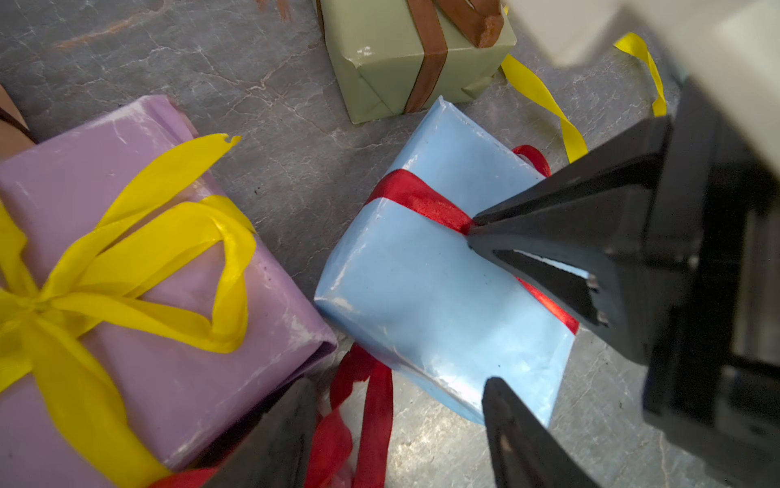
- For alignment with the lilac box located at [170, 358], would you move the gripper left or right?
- Going by the photo, left.
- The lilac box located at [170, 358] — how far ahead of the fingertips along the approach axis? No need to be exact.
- Roughly 1 centimetre ahead of the tips.
